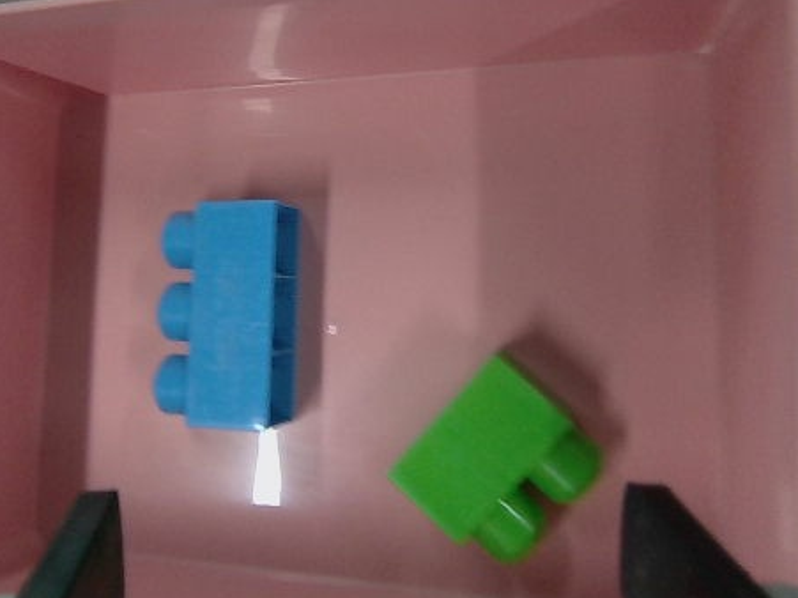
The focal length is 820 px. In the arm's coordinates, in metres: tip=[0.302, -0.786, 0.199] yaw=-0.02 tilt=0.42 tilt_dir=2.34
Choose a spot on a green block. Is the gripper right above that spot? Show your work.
Green block: at (501, 439)
Spot straight below the gripper: (471, 432)
Gap right in the image ≈ 0.011 m
Gap up in the image ≈ -0.003 m
Image right, in the arm's axes = (cos(yaw), sin(yaw)) = (cos(-0.02), sin(-0.02)) = (1.000, -0.020)
Image up, in the arm's axes = (-sin(yaw), cos(yaw)) = (0.020, 1.000)
Move = gap right * image right + gap up * image up = 0.011 * (1.000, -0.020) + (-0.003) * (0.020, 1.000) = (0.011, -0.003) m
Target = tip + move = (0.302, -0.786) + (0.011, -0.003) = (0.313, -0.789) m
Length of the move = sqrt(0.011^2 + (-0.003)^2) = 0.011 m
Lined up (within 0.02 m)? 0.011 < 0.02, so yes
